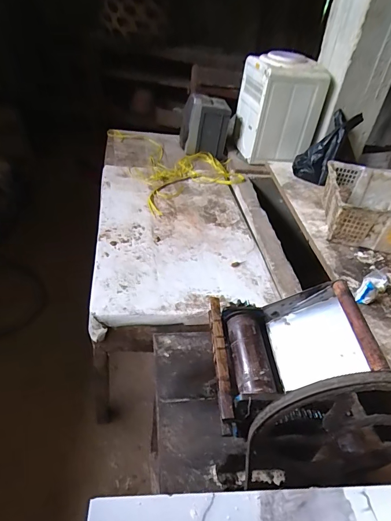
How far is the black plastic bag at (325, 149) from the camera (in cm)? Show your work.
Opposite edges: (361, 113), (303, 180)
Physical span ≈ 39.5 cm
Span in the image = √((361 − 303)² + (180 − 113)²) = 89 px
Focal length ≈ 350 px
Distance = focal length × physical span ÷ span in the image = 350 × 39.5 ÷ 89 = 155.3 cm
